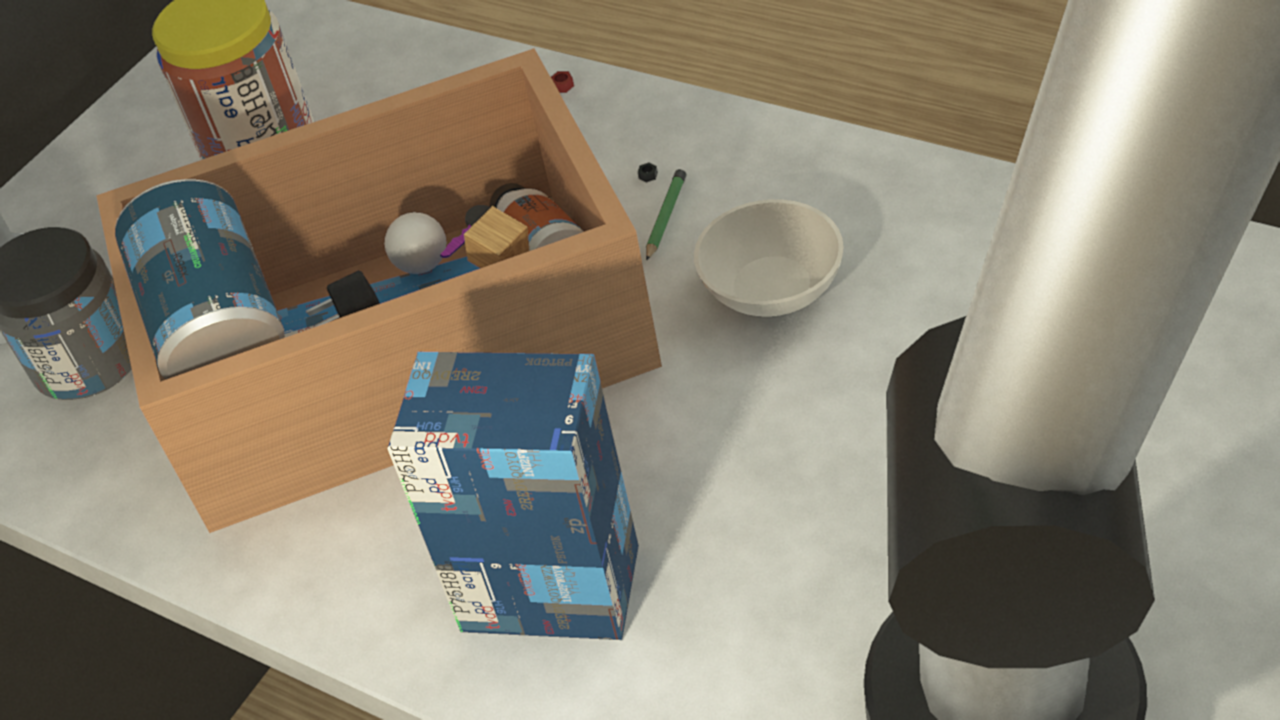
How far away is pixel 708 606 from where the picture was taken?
0.934 m

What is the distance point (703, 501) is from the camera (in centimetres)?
98.4

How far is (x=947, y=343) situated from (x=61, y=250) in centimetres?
62.0

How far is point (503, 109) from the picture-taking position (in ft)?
3.657

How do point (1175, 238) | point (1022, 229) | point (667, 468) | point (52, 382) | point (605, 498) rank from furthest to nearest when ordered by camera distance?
point (52, 382), point (667, 468), point (605, 498), point (1022, 229), point (1175, 238)

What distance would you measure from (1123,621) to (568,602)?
1.061 feet

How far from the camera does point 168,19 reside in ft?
3.749

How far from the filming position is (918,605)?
694 mm

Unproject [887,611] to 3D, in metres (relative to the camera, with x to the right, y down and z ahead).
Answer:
(0.137, 0.139, 0.916)

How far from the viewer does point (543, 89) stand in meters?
1.076

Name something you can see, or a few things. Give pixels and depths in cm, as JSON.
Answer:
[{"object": "can", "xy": [194, 276], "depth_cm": 94.4}, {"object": "charger", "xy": [347, 297], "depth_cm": 103.0}]

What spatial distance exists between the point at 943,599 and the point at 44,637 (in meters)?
1.167

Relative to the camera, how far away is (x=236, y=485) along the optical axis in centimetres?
100.1

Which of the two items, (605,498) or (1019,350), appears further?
(605,498)

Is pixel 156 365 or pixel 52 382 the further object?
pixel 52 382

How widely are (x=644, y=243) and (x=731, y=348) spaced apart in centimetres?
11.9

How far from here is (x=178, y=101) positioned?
3.791 ft

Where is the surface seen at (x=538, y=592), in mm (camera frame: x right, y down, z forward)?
(-55, 126, 901)
